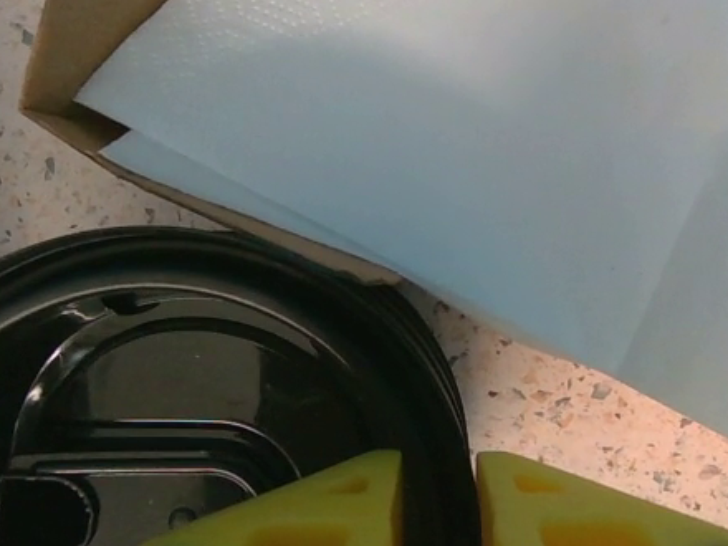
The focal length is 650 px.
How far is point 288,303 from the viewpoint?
9.6 cm

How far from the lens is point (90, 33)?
106mm

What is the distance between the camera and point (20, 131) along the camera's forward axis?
0.167 m

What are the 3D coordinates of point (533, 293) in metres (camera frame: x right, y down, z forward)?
(0.028, 0.003, 0.107)

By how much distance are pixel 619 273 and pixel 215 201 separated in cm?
6.5

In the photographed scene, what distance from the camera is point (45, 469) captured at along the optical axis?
0.111 metres

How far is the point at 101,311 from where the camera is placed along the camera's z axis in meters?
0.105

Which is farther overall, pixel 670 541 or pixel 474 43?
pixel 474 43

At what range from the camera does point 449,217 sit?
0.359ft

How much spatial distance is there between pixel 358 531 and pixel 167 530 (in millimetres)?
56

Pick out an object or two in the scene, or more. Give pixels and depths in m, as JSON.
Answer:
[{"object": "black lid", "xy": [148, 401], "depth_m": 0.112}]

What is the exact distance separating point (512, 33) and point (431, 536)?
80mm

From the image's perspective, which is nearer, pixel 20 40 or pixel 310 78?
pixel 310 78

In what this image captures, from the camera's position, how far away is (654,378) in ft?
0.331

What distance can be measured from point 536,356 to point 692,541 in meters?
0.083

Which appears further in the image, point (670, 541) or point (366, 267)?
point (366, 267)

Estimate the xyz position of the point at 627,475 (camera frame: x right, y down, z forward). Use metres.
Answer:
(0.059, 0.046, 0.142)

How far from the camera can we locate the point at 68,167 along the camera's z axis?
16.5cm
